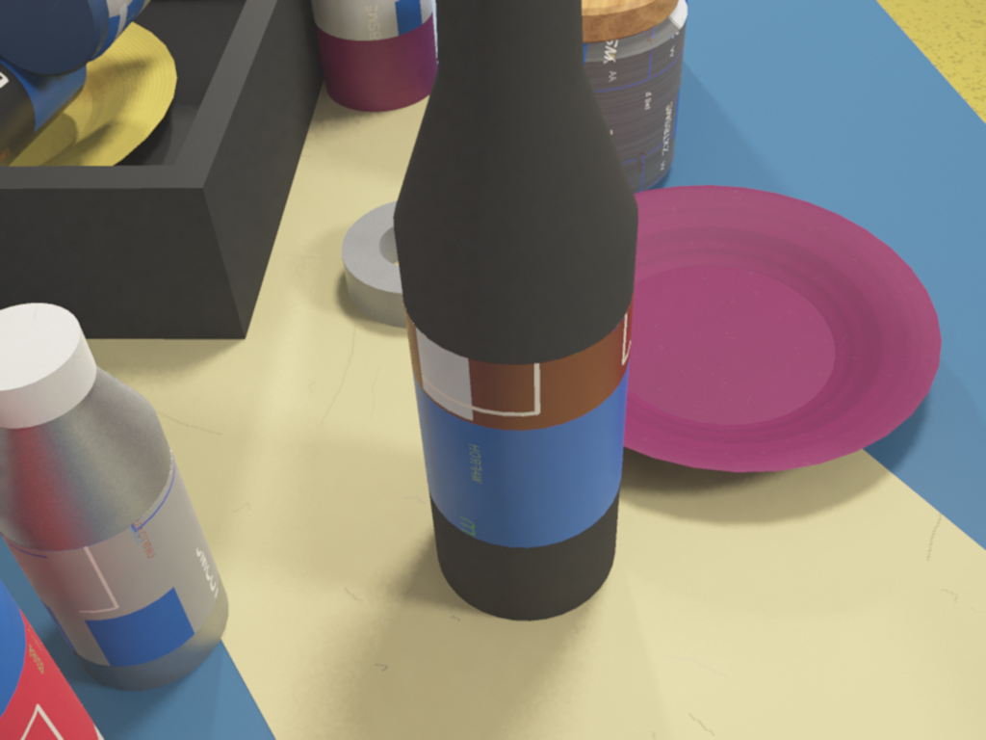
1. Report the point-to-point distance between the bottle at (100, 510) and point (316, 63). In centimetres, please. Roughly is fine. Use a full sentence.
The segment joining the bottle at (100, 510) and point (316, 63) has a length of 35cm.
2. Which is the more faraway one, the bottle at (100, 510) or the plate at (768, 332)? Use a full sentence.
Comparing the bottle at (100, 510) with the plate at (768, 332), the object at greater depth is the plate.
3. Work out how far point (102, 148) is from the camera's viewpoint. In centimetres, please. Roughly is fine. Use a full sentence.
Seen from the camera, point (102, 148) lies at a depth of 51cm.
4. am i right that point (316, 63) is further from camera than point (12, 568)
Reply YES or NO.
YES
